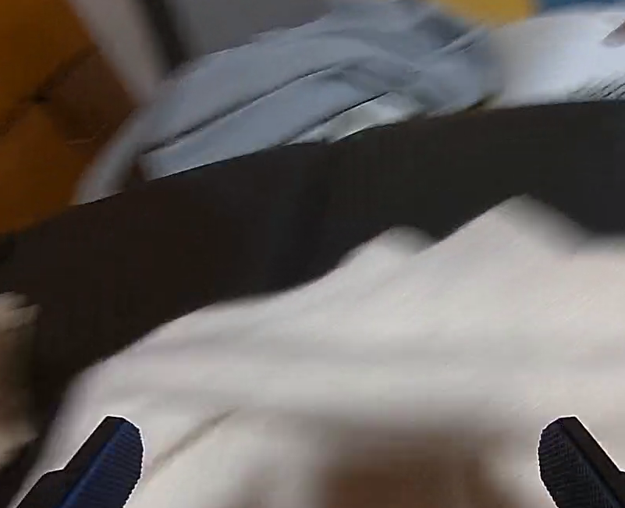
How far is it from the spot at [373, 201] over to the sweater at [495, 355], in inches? 6.7 inches
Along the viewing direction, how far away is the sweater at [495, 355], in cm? 21.5 centimetres
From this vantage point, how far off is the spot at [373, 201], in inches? 14.0 inches
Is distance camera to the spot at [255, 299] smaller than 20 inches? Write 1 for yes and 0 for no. 1
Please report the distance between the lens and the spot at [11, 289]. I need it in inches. 24.9 inches
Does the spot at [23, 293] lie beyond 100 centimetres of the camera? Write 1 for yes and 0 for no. 0
